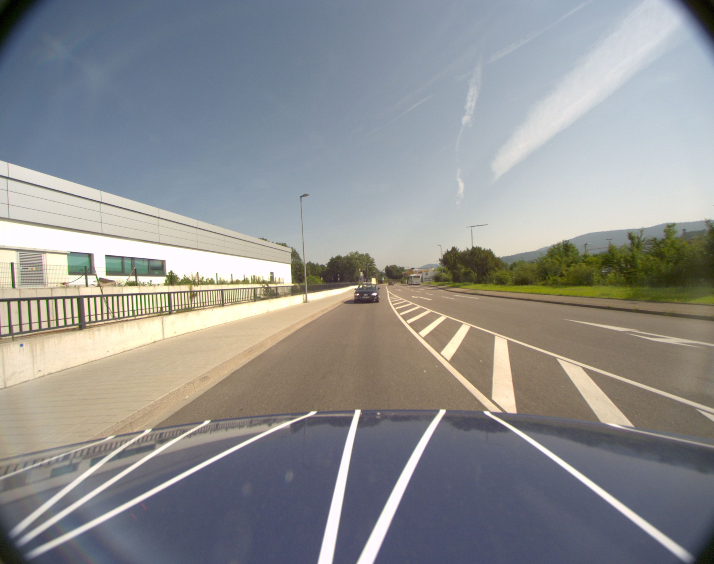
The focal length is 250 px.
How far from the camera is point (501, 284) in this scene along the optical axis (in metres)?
29.5

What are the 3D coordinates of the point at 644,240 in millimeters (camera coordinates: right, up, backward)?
(22108, 3442, -19377)

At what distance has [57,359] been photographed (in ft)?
15.0

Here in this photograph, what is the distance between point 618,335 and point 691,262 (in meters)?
15.4

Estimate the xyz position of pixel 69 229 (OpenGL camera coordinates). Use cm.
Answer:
(-1799, 343, -1562)

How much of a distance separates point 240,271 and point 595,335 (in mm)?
34094

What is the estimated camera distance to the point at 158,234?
70.6ft

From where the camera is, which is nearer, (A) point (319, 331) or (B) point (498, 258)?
(A) point (319, 331)

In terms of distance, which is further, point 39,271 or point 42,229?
point 42,229

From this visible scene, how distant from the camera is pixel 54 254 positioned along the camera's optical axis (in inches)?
488

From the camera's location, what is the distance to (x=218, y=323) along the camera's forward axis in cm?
945

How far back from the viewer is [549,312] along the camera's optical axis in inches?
439

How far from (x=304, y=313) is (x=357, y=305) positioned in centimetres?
512

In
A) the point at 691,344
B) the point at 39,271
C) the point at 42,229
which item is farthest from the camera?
the point at 42,229

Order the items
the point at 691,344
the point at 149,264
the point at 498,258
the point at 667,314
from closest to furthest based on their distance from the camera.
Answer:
the point at 691,344 → the point at 667,314 → the point at 149,264 → the point at 498,258

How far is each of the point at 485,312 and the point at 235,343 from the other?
10.7 meters

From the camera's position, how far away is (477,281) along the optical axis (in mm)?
36875

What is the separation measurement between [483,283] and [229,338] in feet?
113

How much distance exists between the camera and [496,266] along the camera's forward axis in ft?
115

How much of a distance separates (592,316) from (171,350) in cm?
1417

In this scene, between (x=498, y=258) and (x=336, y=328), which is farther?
(x=498, y=258)

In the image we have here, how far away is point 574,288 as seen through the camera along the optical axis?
1936cm

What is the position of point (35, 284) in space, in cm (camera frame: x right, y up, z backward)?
(-1523, 4, -1182)
